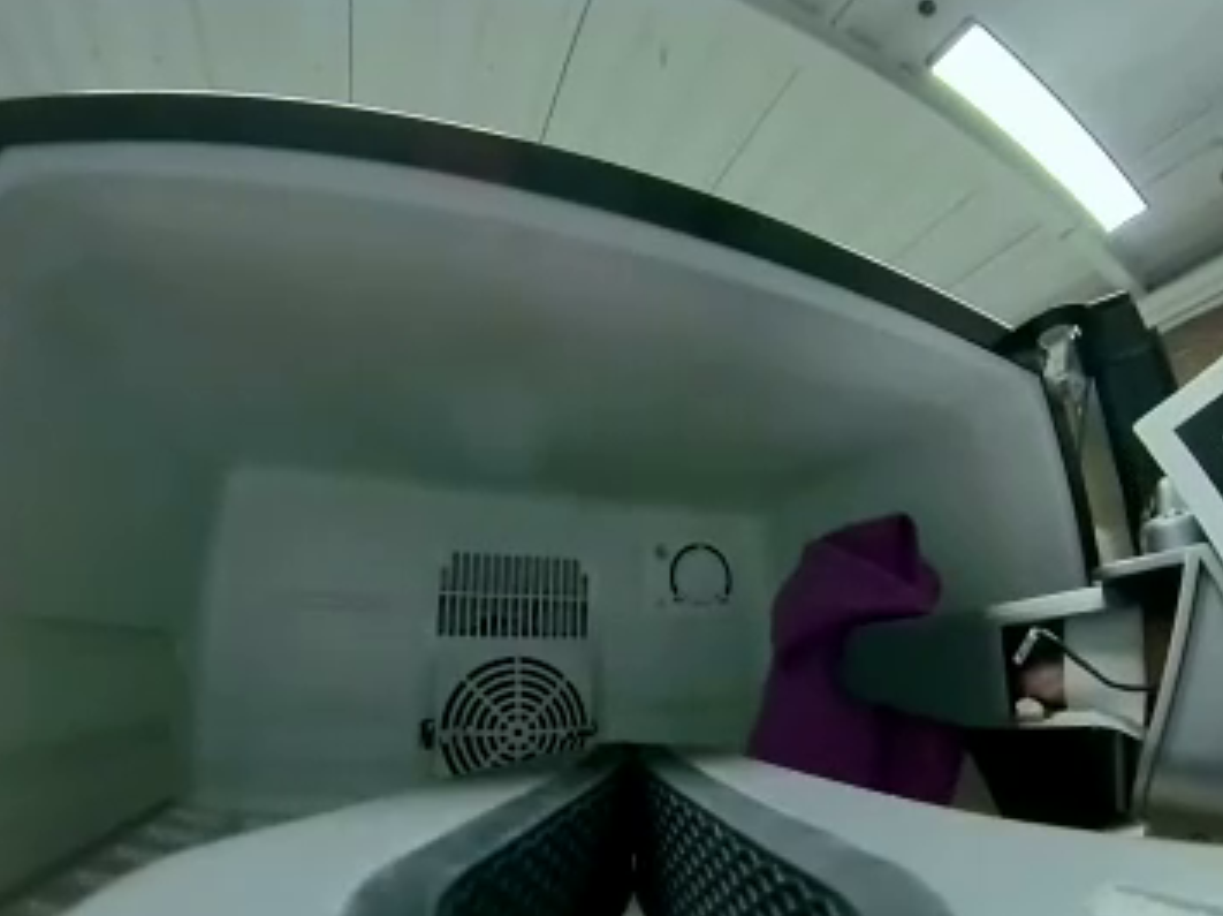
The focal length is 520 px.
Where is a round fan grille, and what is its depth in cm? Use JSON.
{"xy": [513, 710], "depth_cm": 26.7}
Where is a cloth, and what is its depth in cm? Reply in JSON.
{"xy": [858, 575], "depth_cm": 18.1}
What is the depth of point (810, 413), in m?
0.211
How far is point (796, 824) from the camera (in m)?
0.066
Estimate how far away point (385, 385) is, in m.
0.181
